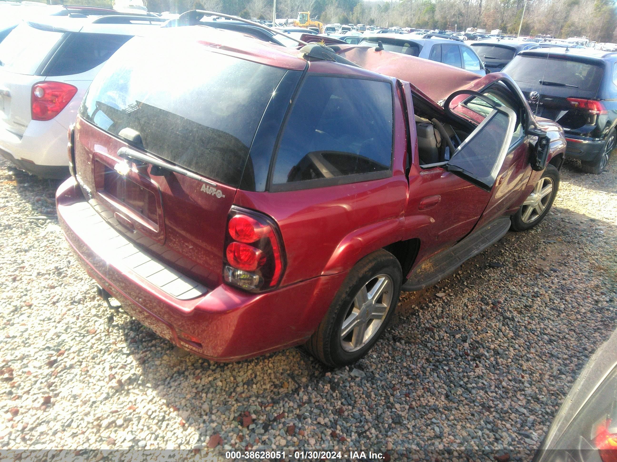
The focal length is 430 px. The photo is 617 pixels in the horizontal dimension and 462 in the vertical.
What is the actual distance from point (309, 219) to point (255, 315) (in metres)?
0.52

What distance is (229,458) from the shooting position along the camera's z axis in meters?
2.08

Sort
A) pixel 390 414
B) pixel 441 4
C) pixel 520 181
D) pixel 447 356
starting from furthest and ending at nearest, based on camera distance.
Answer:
pixel 441 4
pixel 520 181
pixel 447 356
pixel 390 414

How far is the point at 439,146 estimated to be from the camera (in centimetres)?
320

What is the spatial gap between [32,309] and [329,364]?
2063mm

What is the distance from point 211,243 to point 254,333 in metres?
0.48

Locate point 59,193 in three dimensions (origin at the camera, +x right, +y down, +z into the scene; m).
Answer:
(-1.63, -0.25, 2.79)

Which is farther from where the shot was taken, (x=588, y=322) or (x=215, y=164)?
(x=588, y=322)

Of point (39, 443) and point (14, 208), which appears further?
point (14, 208)

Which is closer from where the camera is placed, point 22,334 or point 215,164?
point 215,164

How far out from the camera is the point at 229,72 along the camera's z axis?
2145mm

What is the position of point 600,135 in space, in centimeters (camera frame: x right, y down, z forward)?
(444, -145, 650)

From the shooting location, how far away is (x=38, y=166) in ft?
13.9

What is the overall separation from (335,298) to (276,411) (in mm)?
702

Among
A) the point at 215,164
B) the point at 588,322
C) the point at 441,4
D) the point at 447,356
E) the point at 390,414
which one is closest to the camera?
the point at 215,164

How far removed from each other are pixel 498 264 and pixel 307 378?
8.23ft

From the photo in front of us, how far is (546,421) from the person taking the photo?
8.13 ft

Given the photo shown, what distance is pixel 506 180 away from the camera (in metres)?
3.69

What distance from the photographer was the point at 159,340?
274 cm

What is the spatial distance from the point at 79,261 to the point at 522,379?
287 cm

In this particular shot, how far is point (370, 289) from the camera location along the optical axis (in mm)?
2645

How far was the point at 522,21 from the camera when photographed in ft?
153

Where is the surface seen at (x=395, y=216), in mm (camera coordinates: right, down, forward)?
(514, -88, 2527)
